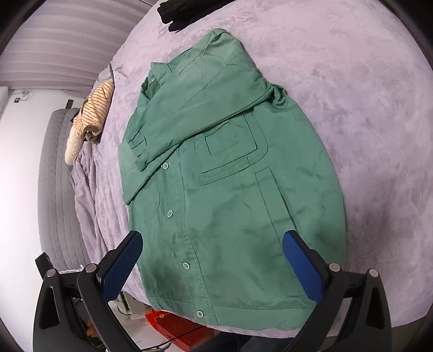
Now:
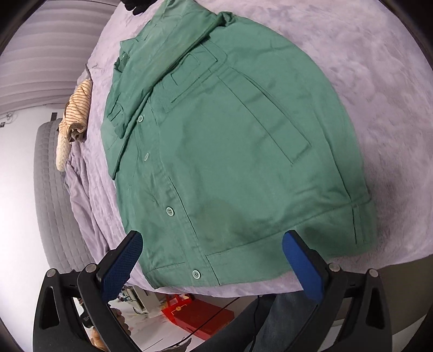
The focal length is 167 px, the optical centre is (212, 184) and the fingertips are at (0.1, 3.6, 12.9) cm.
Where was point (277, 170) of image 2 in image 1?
[281, 279]
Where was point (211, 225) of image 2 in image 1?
[220, 288]
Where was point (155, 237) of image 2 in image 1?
[167, 277]
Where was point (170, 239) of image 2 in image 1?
[182, 284]
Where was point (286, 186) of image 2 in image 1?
[283, 290]
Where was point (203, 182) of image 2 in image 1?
[222, 260]
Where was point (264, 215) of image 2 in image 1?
[263, 299]
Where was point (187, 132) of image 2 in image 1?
[216, 218]
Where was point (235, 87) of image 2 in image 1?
[269, 200]
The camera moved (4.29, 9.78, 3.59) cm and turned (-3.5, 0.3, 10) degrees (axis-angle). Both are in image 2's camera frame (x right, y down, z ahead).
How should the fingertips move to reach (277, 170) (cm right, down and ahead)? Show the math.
Match in image 1: (281, 279)
Lens distortion: too large to triangulate
Estimated depth ≈ 13.4 cm
Right of the camera ≈ 5.6 cm
Down from the camera ≈ -1.2 cm
Offset = (right, down, depth) - fingertips = (5.6, -1.2, 13.4) - (0.1, 3.6, 12.9) = (5.5, -4.8, 0.5) cm
Between the fingers? no
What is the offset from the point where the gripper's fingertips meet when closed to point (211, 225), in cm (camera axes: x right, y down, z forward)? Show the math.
Match in image 1: (220, 288)
Lens distortion: too large to triangulate
Estimated depth ≈ 20.6 cm
Right of the camera = (x - centre x) · depth / focal length = (211 - 212) · 20.6 / 167 = -0.1 cm
Down from the camera = (y - centre y) · depth / focal length = (225 - 184) · 20.6 / 167 = 5.1 cm
Offset = (right, down, depth) - fingertips = (-0.1, 5.1, 20.6) - (0.1, 3.6, 12.9) = (-0.2, 1.5, 7.7) cm
Between the fingers? no
